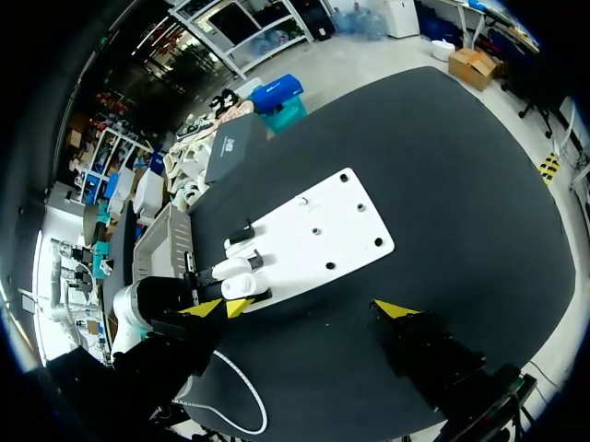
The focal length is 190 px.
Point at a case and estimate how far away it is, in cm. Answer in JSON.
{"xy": [237, 277], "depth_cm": 19.3}
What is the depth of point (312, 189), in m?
0.335
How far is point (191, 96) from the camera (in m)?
2.902
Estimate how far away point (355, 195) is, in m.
0.299
